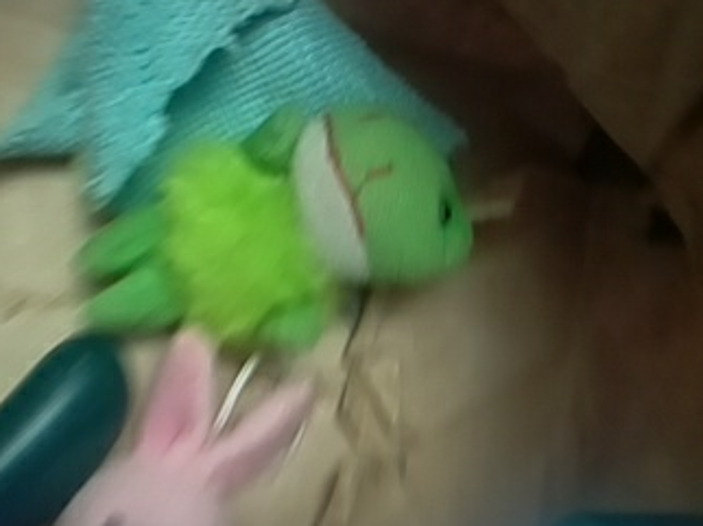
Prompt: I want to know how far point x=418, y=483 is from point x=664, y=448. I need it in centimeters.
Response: ~5.4 centimeters

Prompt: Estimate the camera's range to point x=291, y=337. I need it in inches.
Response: The camera is 5.6 inches from point x=291, y=337.

